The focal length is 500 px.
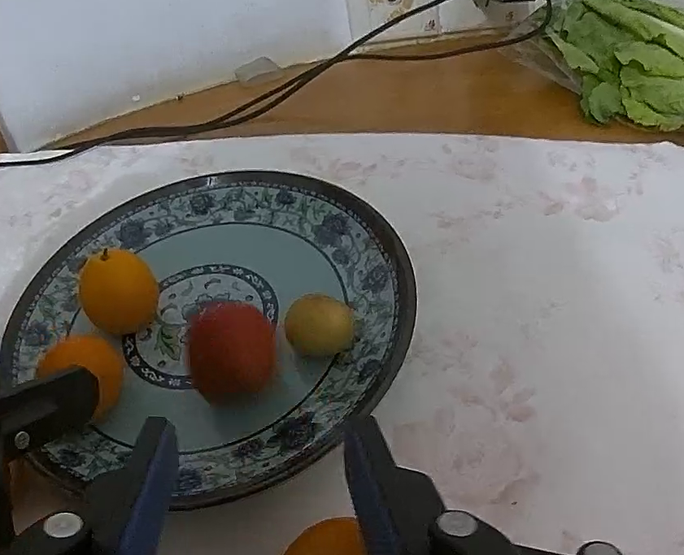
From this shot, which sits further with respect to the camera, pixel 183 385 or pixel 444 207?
pixel 444 207

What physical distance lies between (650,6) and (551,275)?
0.931 ft

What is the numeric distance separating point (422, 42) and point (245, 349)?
37.7 centimetres

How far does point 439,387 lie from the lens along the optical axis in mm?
174

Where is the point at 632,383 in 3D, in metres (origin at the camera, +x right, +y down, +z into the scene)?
(0.110, 0.037, 0.163)

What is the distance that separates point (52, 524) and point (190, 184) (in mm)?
208

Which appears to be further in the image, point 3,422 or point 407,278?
point 407,278

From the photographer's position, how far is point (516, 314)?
7.64 inches

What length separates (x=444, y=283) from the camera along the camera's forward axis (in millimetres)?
210

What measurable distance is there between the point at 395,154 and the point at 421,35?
0.21 meters

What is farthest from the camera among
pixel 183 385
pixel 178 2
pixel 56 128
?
pixel 56 128

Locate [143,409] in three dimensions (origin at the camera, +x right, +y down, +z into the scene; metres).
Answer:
(-0.072, 0.048, 0.170)

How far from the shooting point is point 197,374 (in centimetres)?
16.0

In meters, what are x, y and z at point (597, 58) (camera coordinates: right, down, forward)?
(0.196, -0.162, 0.316)

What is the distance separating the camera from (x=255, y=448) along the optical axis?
0.15 metres

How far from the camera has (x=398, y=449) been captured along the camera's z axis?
0.16 m

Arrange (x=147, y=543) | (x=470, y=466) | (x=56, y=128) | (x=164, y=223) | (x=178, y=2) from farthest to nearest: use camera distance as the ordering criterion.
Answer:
(x=56, y=128) > (x=178, y=2) > (x=164, y=223) > (x=470, y=466) > (x=147, y=543)

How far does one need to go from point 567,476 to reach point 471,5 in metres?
0.43

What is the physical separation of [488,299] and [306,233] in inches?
3.40

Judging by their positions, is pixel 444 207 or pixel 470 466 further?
pixel 444 207

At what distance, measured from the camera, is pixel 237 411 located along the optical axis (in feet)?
0.55

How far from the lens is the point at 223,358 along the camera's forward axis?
0.16m

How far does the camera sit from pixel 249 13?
0.38 m
